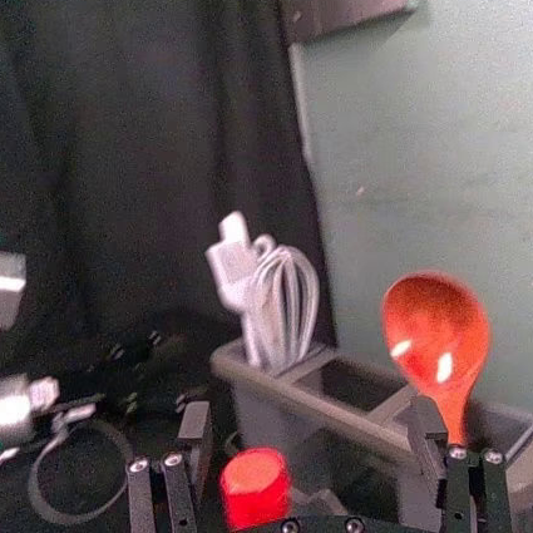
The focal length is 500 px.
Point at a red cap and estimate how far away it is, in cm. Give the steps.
Location: (256, 482)
Opposite edges: (222, 494), (289, 480)
Size in pixels = √((289 - 222)² + (494 - 480)²) = 68 px
Actual size ≈ 3.1 cm
Depth = focal length · actual size / size in pixels = 500 · 3.1 / 68 = 22.8 cm
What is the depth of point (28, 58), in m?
0.757
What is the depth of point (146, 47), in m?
0.858
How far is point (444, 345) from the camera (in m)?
0.283
